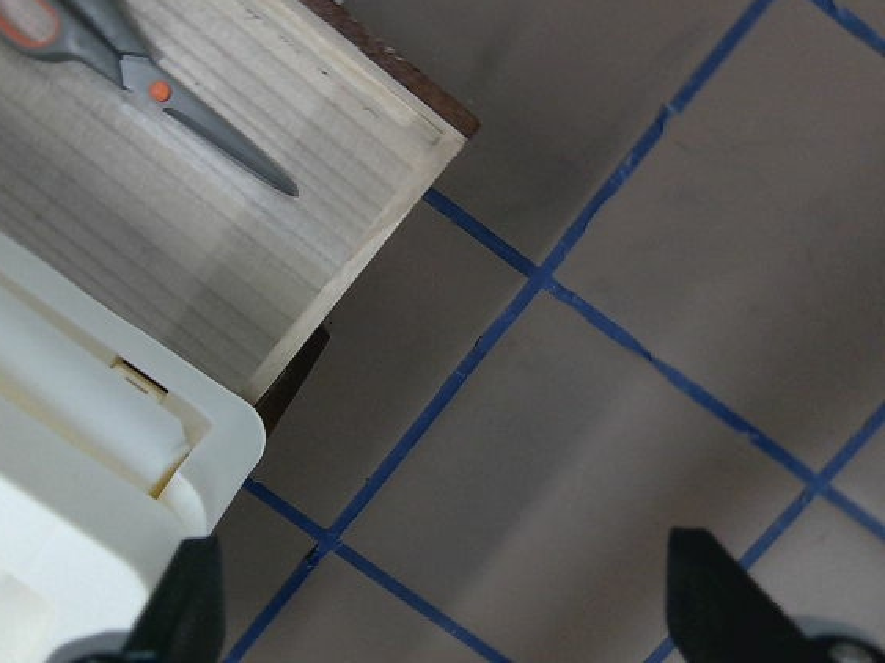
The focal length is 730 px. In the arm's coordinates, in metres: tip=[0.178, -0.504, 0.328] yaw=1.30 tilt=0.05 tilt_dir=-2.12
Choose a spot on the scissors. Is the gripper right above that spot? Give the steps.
Scissors: at (90, 33)
Spot straight below the gripper: (430, 324)
Error right in the image ~ -0.160 m
Error up in the image ~ 0.162 m
Image right, in the arm's axes = (cos(yaw), sin(yaw)) = (cos(1.30), sin(1.30)) = (0.267, 0.964)
Image up, in the arm's axes = (-sin(yaw), cos(yaw)) = (-0.964, 0.267)
Move = error right * image right + error up * image up = -0.160 * (0.267, 0.964) + 0.162 * (-0.964, 0.267) = (-0.199, -0.111) m
Target = tip + move = (0.178, -0.504) + (-0.199, -0.111) = (-0.021, -0.615) m
Length of the move = sqrt((-0.199)**2 + (-0.111)**2) = 0.228 m
Lined up (within 0.02 m)? 0.228 >= 0.02, so no
